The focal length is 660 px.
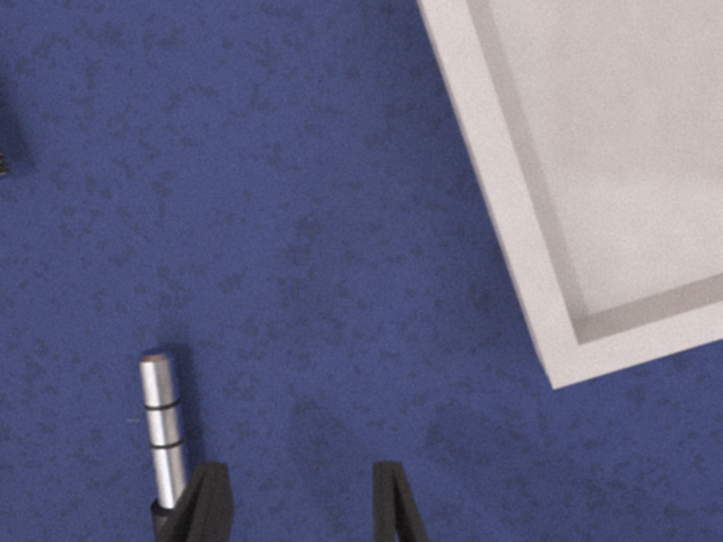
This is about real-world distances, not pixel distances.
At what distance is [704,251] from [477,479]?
0.056 meters

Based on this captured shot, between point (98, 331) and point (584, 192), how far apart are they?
3.52 inches

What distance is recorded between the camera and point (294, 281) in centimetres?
11.7

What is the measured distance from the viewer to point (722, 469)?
0.386 feet

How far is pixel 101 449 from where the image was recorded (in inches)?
5.05

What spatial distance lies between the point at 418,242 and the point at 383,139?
0.018 metres

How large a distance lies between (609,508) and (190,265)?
8.8 cm

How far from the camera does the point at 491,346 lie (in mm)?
116

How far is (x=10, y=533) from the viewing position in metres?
0.135

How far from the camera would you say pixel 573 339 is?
0.100m

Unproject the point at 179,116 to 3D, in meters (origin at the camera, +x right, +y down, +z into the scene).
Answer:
(-0.031, -0.026, 0.112)

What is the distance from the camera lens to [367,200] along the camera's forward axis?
11.2cm

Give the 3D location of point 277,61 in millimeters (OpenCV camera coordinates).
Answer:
(-14, -34, 108)

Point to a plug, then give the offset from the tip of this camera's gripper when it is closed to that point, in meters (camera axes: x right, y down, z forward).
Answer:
(164, 430), offset (-0.026, -0.004, 0.016)

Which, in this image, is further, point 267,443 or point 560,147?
point 267,443

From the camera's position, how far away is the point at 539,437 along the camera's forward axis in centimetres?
12.0

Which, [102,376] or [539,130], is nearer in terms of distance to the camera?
[539,130]
